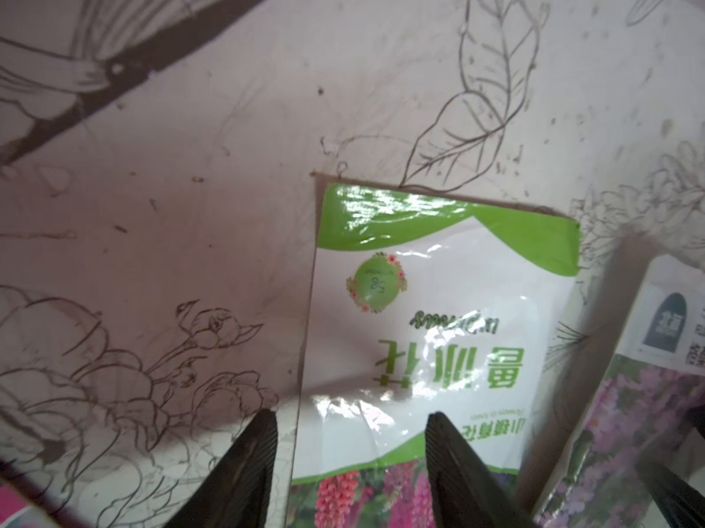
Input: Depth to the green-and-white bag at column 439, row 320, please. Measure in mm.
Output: Estimated at 110 mm.
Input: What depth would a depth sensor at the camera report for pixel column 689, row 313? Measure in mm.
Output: 138 mm from the camera.
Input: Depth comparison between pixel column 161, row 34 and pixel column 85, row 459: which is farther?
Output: Farther: pixel column 85, row 459
